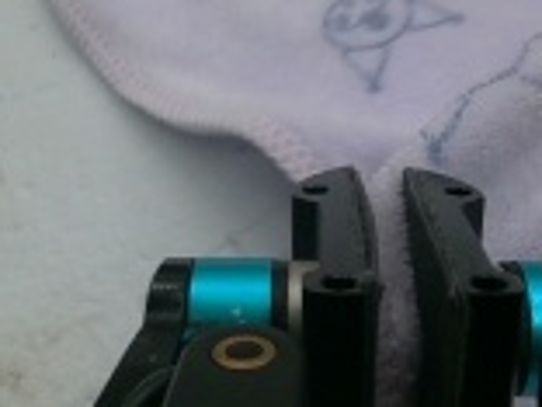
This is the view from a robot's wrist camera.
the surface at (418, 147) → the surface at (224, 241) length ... 4.0 cm
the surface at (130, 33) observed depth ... 17.2 cm
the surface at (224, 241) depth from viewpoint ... 14.2 cm
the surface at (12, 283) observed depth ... 14.4 cm
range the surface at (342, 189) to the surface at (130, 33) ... 8.9 cm
